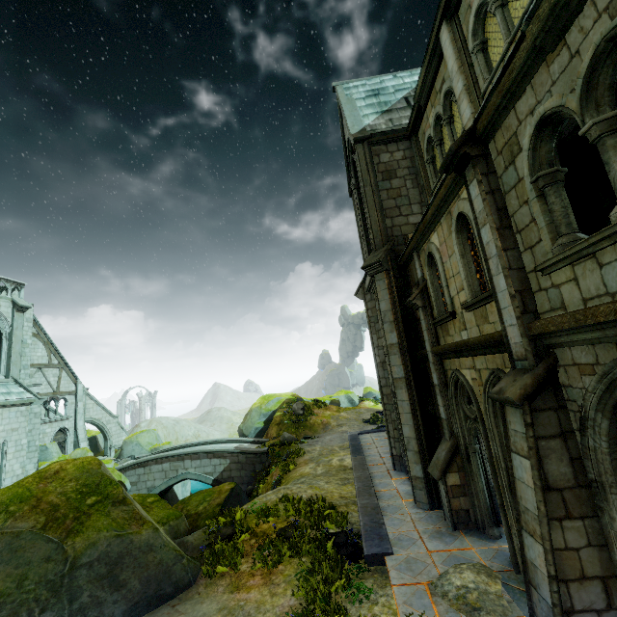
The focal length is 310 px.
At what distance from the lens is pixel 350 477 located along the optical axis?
14188 millimetres

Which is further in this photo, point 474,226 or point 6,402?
point 6,402

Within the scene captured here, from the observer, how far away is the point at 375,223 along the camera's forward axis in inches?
488

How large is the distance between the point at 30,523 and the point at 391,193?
50.7ft

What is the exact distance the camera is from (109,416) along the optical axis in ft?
103

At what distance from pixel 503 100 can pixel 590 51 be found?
1.37 m

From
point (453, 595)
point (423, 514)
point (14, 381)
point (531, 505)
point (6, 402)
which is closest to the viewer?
point (531, 505)

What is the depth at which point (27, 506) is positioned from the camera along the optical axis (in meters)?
8.30

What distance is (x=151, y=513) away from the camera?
1066 cm

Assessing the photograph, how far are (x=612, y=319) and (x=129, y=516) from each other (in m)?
11.5

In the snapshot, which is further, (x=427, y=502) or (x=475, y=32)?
(x=427, y=502)

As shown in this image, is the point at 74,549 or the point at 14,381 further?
the point at 14,381

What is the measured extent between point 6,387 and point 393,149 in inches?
1001

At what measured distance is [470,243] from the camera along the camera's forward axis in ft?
22.8

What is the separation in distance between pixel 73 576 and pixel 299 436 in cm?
1815

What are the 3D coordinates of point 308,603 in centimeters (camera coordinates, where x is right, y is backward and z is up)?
(1, -670, -640)

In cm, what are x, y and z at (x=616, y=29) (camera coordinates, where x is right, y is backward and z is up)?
(298, -299, 270)

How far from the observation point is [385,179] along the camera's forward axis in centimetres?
1280

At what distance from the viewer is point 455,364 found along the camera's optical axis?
27.5 feet

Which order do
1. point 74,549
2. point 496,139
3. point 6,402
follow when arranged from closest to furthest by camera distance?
1. point 496,139
2. point 74,549
3. point 6,402

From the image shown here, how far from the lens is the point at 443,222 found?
7797 mm

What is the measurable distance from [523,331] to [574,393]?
3.34 feet

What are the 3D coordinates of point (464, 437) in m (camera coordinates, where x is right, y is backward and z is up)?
(4.35, -8.62, -3.60)
